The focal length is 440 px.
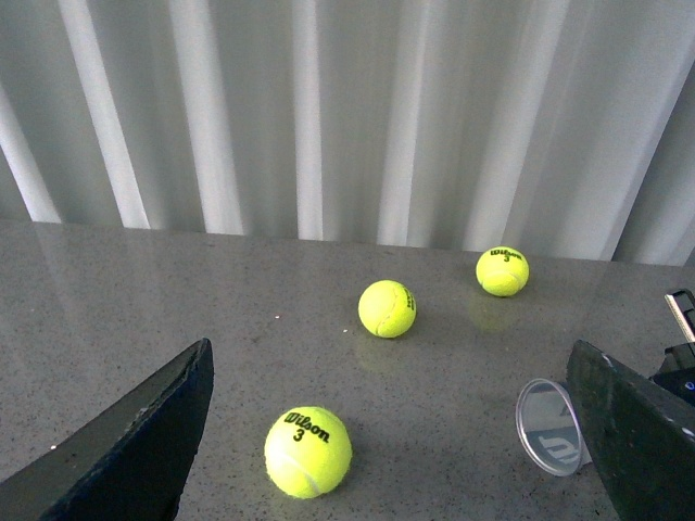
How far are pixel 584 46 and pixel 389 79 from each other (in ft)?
0.829

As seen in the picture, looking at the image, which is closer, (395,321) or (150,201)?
(395,321)

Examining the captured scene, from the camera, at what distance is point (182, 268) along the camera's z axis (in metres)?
0.623

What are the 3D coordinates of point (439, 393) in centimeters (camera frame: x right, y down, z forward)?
(9.5, 13.0, 44.4)

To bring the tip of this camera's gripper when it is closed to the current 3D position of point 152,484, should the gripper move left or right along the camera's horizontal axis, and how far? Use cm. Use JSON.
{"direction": "left", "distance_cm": 4.3}

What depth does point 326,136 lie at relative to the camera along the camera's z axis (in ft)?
2.023

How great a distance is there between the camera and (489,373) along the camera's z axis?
1.553 feet

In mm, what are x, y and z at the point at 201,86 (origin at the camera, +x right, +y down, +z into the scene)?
(-198, -245, 585)

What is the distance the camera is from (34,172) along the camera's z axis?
2.226 ft

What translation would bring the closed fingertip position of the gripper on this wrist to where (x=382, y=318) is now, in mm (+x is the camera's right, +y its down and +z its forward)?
(31, 36, 380)

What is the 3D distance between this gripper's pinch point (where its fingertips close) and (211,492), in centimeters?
31.1

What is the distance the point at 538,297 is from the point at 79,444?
0.629 meters

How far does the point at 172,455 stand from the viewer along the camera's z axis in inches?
3.17

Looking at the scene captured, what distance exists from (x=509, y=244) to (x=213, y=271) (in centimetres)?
46.7

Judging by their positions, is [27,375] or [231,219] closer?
[27,375]

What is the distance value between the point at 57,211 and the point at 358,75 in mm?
551

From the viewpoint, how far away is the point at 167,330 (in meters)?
0.507

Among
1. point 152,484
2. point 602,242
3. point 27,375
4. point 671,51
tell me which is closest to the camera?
point 152,484

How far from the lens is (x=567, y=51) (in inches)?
21.66

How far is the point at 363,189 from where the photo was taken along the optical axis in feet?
2.240

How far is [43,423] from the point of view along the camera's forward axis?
1.272 ft

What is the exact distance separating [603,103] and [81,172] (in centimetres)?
79.7

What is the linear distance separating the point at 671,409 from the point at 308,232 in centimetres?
65.8

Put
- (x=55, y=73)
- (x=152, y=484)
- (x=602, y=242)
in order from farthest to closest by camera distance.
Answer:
(x=602, y=242) → (x=55, y=73) → (x=152, y=484)

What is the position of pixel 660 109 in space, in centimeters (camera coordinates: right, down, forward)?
(41.7, -21.0, 57.1)

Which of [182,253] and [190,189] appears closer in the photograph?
[182,253]

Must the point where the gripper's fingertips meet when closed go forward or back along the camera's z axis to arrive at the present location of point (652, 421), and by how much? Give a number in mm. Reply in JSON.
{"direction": "back", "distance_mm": 27}
